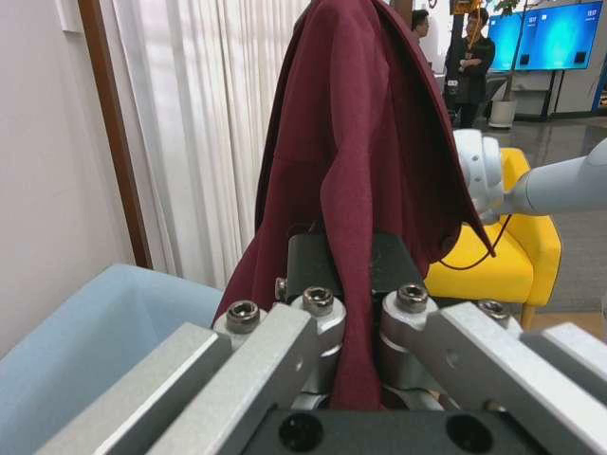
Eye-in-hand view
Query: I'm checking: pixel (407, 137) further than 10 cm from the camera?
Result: yes
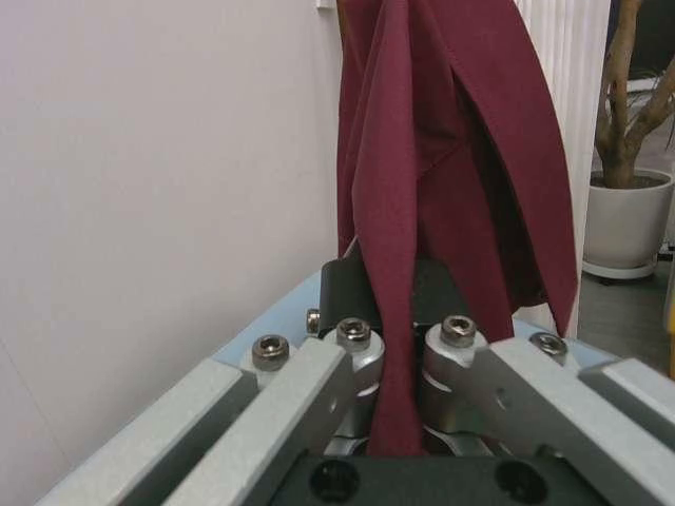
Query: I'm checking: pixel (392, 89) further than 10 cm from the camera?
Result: yes
